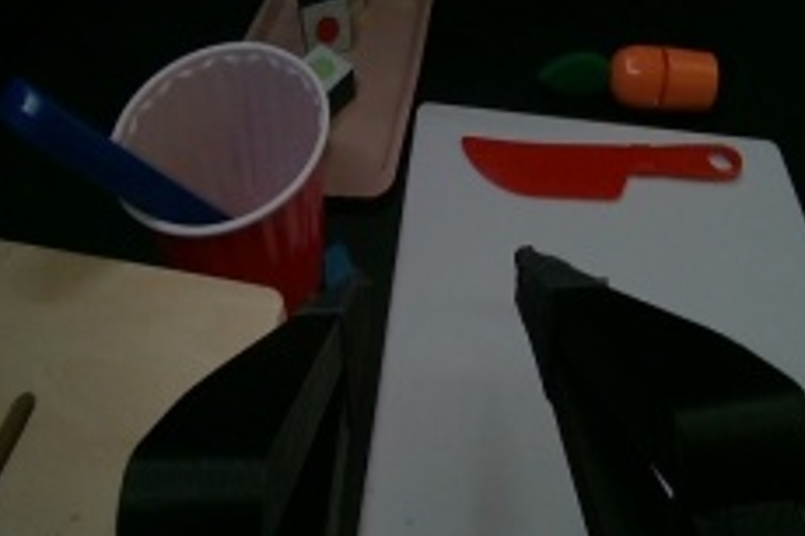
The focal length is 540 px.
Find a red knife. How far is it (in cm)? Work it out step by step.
Position in the image: (596, 166)
Opposite edges: (473, 167), (735, 175)
Span in pixels = sqrt((735 - 473)^2 + (175 - 167)^2) = 262 px
Physical span ≈ 17.4 cm
Depth = focal length * physical span / span in pixels = 540 * 17.4 / 262 = 35.9 cm
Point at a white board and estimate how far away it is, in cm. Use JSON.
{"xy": [701, 303], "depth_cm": 30.5}
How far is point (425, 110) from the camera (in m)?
0.39
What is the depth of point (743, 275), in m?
0.32
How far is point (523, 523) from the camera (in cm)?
24.1
